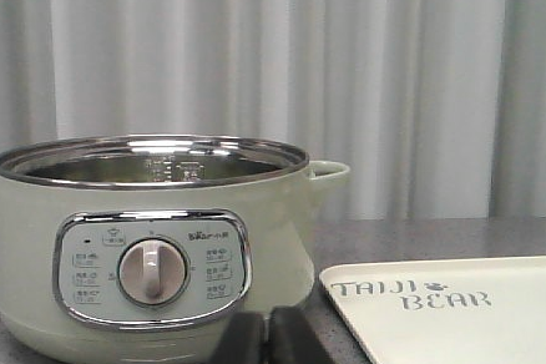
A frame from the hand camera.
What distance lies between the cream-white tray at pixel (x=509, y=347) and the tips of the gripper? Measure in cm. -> 38.3
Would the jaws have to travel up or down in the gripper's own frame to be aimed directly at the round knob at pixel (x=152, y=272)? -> down
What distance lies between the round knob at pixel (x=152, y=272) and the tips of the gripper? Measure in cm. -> 24.3
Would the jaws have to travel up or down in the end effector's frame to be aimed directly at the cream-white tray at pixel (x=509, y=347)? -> down
